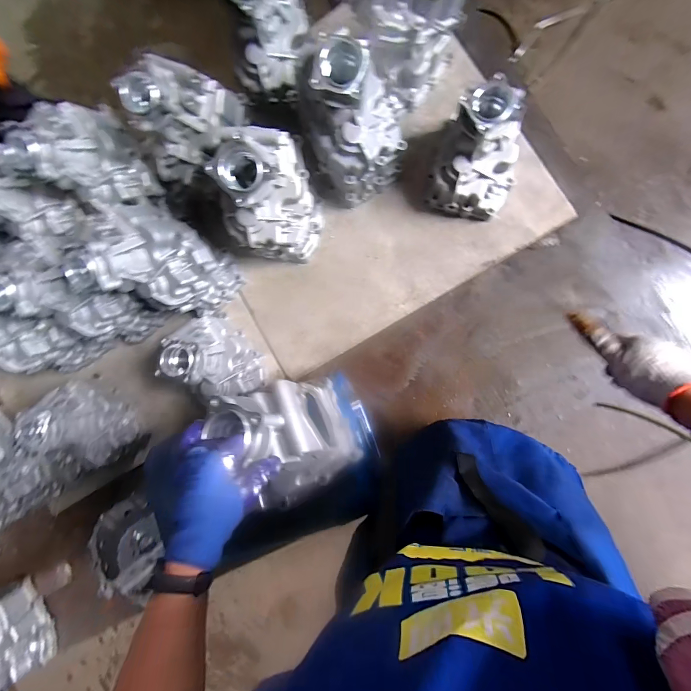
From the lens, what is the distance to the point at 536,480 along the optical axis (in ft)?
1.761

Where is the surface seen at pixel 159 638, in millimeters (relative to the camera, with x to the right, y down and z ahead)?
(-174, 274, 320)

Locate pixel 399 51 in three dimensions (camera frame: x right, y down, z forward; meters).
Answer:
(0.120, -0.651, 0.759)

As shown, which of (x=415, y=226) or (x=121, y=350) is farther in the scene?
(x=121, y=350)

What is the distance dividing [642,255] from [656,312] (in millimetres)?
536

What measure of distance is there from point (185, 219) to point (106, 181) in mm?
191

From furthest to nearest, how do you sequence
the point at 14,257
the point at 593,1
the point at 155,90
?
the point at 593,1
the point at 14,257
the point at 155,90

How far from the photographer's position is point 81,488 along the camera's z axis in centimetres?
98.7

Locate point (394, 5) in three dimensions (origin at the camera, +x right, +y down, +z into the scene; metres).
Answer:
(0.092, -0.640, 0.644)

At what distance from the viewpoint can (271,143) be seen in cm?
64.7

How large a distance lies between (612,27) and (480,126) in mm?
1017

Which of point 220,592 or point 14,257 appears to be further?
point 220,592

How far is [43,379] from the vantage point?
101.5cm

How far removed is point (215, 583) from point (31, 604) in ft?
2.009

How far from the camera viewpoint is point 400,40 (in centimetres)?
67.0

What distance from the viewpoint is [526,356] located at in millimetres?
806

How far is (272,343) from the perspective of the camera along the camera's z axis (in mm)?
904

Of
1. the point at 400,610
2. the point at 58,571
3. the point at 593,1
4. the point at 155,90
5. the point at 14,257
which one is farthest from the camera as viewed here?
the point at 593,1

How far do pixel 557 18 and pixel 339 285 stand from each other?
1.286m

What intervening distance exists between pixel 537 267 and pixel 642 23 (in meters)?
1.027

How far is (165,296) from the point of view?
74.9cm

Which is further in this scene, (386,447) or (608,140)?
(608,140)

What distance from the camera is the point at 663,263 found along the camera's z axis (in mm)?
1135
